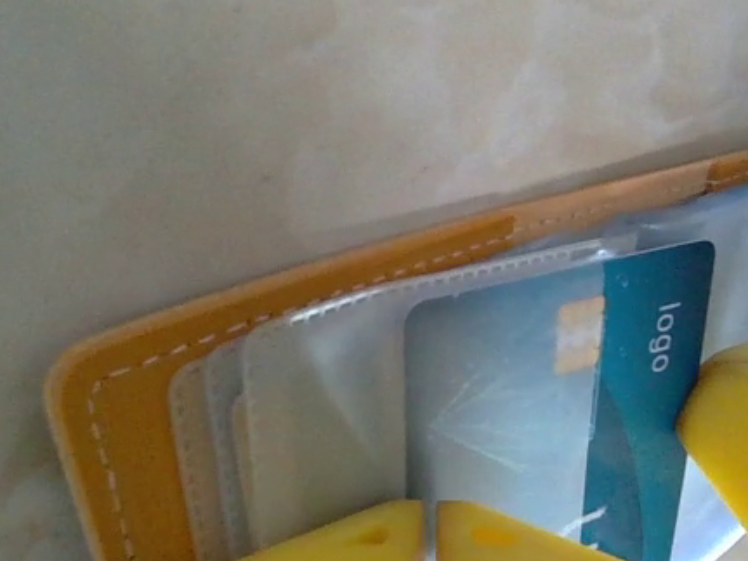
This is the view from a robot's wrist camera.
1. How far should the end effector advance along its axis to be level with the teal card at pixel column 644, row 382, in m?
0.023m more.
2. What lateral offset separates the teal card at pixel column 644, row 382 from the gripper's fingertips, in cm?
My estimate is 3.4cm to the right.
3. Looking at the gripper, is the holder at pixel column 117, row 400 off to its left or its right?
Left for the holder at pixel column 117, row 400.
